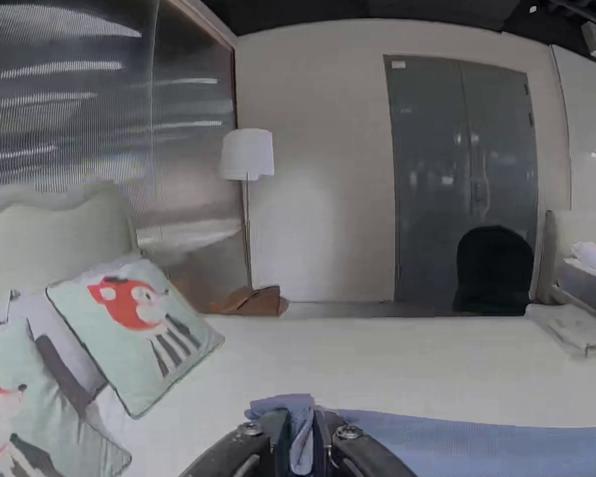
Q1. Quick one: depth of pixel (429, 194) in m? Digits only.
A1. 2.33

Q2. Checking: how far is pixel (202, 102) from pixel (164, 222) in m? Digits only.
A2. 1.08

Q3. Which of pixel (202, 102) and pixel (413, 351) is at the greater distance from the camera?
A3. pixel (202, 102)

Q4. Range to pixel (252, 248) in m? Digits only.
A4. 2.71

